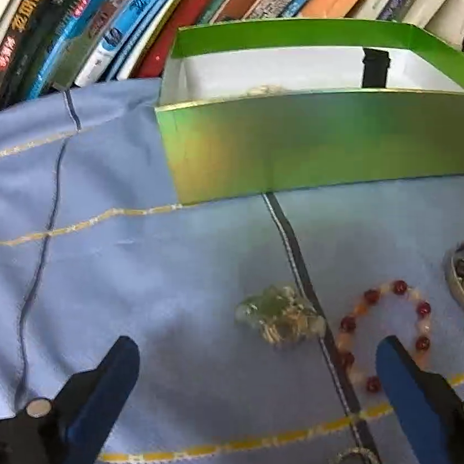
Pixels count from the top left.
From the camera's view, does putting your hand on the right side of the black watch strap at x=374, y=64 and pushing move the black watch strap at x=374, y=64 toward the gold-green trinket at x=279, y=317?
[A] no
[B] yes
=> B
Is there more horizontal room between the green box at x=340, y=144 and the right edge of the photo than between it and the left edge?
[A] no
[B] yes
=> A
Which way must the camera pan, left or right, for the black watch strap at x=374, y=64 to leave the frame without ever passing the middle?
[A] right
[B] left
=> B
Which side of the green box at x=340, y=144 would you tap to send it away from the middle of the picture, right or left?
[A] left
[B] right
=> A
